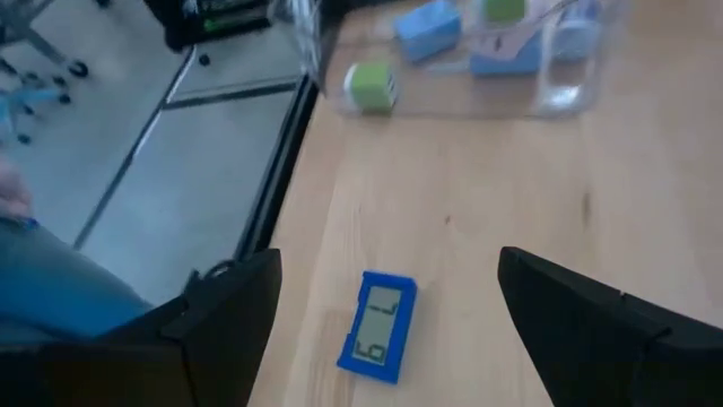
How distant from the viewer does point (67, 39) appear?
2.653m

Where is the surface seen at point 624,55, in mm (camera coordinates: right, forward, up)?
(211, 290, 116)

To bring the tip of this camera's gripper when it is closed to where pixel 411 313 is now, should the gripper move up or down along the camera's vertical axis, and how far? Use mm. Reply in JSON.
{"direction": "down", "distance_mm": 52}

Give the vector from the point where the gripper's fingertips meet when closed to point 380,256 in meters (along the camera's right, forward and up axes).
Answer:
(0.004, 0.157, -0.021)

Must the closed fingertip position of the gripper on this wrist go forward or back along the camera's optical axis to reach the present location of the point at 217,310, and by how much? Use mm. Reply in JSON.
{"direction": "back", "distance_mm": 40}

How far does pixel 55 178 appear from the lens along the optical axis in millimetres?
1930

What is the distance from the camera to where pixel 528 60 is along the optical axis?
0.973 feet

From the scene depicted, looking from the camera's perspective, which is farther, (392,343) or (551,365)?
(392,343)

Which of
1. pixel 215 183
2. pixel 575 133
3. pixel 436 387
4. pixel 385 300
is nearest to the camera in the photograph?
pixel 436 387

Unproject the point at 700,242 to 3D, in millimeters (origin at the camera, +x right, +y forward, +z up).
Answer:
(192, 205, -23)

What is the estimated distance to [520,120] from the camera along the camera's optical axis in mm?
289

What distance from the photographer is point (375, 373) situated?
0.211m

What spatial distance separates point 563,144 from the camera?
26.5 centimetres

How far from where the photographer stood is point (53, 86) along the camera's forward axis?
248.0 cm

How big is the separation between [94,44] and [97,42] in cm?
3.6

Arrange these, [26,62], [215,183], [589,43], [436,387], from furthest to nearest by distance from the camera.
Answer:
[26,62]
[215,183]
[589,43]
[436,387]

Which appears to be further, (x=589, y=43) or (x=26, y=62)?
(x=26, y=62)

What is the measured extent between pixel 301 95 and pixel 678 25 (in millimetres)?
336

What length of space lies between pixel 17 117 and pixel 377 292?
3174mm

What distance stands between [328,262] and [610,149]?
215 millimetres

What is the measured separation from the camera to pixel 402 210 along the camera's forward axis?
0.920 ft

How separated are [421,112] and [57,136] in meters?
2.669

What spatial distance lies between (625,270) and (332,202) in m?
0.205

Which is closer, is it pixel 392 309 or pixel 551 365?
pixel 551 365

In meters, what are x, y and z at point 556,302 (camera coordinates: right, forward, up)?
(0.043, 0.080, -0.022)

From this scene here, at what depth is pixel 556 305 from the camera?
80 millimetres

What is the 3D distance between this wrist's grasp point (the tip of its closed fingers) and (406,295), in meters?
0.128
